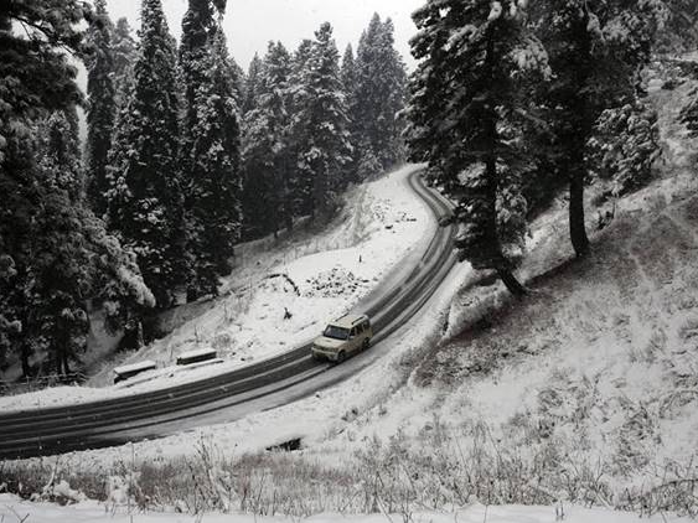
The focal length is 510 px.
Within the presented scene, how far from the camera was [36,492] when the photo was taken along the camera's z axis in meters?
5.36

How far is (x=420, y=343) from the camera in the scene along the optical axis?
21.6m

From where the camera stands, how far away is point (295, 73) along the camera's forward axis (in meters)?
57.3

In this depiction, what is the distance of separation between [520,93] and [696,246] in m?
6.17

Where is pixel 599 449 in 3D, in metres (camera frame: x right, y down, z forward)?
(4.13, 3.10, 8.65)

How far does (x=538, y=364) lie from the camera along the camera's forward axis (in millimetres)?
12903

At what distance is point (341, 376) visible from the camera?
22.8 m

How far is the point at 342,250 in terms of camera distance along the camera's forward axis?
3589 centimetres

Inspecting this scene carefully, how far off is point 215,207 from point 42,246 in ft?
112

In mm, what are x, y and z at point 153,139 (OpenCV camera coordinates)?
(-12832, -7989, 33022)

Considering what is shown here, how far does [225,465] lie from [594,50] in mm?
14564

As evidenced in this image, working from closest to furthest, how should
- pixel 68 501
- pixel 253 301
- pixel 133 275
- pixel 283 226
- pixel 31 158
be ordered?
pixel 68 501 → pixel 31 158 → pixel 133 275 → pixel 253 301 → pixel 283 226

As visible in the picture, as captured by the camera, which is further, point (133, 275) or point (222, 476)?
point (133, 275)

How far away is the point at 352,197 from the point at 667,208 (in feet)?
127

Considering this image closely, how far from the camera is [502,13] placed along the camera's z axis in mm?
13665

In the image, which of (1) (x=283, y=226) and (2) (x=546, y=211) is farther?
(1) (x=283, y=226)

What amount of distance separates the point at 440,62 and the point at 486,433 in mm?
10479

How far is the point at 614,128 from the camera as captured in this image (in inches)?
941

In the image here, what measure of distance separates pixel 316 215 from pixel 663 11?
43.6 meters

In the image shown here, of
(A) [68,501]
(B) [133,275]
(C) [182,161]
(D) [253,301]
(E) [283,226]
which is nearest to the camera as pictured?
(A) [68,501]

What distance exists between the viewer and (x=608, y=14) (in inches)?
614

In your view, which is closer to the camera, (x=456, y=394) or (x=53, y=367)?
(x=456, y=394)

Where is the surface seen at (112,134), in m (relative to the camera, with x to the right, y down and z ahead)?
(-20.07, -10.76, 42.60)
